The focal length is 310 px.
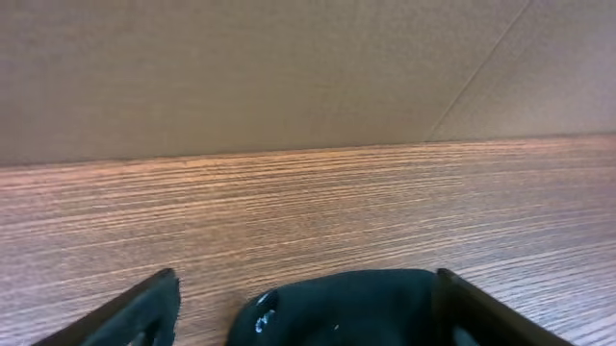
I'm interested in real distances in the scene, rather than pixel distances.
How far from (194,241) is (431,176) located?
0.521ft

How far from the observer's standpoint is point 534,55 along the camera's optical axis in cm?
19.5

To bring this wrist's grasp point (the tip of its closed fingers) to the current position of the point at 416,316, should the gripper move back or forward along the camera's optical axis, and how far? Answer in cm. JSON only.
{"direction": "forward", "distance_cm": 2.9}

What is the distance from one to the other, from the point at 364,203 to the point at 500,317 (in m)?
0.126

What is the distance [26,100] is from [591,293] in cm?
31.3

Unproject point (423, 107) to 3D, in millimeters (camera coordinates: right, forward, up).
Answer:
(77, 207, 44)

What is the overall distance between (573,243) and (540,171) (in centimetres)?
6.5

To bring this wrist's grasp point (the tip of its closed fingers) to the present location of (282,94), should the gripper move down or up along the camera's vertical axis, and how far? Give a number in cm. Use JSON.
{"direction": "up", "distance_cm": 7.6}

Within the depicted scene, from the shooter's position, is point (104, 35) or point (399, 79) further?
point (399, 79)

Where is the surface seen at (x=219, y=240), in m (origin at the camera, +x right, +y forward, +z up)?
(-0.044, 0.155, -0.033)

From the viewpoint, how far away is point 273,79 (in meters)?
0.158

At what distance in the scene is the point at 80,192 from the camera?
0.154m

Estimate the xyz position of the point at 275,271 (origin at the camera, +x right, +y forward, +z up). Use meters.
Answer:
(-0.016, 0.152, -0.048)

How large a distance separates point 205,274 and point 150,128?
8.0 centimetres

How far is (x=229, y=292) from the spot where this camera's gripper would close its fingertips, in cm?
6.1

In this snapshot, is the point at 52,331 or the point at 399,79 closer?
the point at 52,331

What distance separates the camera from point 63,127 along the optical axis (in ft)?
0.480

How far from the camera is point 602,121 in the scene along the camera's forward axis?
29.4 cm

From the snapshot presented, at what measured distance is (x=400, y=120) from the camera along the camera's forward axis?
0.693ft

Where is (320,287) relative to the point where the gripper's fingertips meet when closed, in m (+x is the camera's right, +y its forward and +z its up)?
(0.005, 0.023, -0.010)

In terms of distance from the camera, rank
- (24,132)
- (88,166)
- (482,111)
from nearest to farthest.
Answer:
(24,132)
(88,166)
(482,111)

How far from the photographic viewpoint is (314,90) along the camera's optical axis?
17.1 cm

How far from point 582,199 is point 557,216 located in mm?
41

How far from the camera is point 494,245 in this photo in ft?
0.628

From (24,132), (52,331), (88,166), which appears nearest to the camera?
(52,331)

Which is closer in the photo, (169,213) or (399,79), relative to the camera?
(169,213)

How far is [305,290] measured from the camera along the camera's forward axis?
4.56 inches
